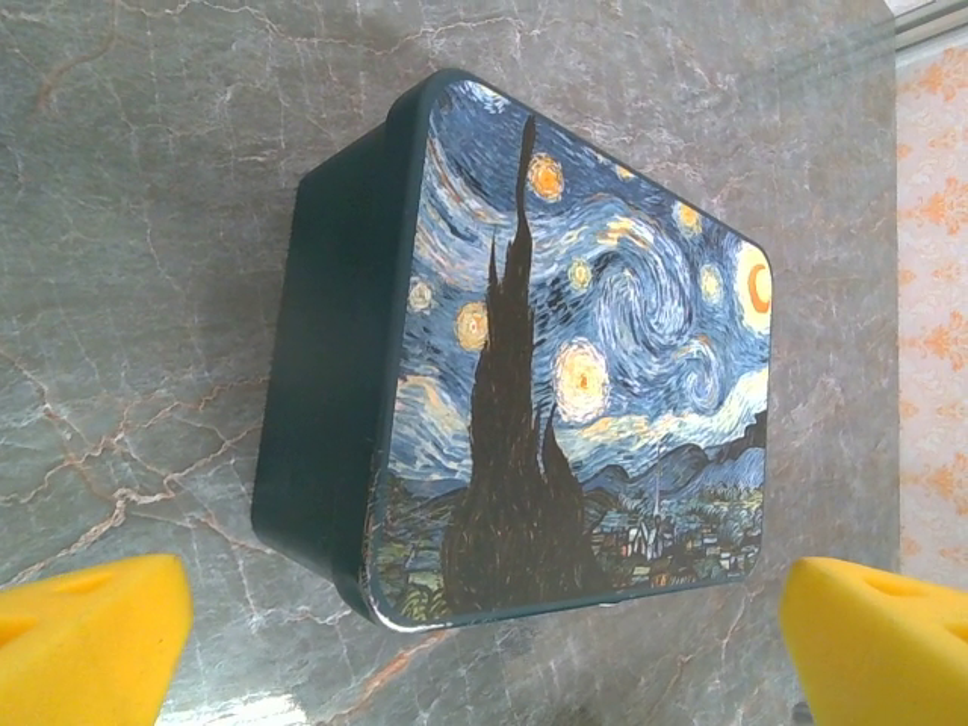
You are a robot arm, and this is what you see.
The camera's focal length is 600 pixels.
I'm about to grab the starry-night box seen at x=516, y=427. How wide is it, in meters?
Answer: The starry-night box seen at x=516, y=427: about 0.126 m.
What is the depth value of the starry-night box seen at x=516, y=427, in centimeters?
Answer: I'd say 14.7 cm.
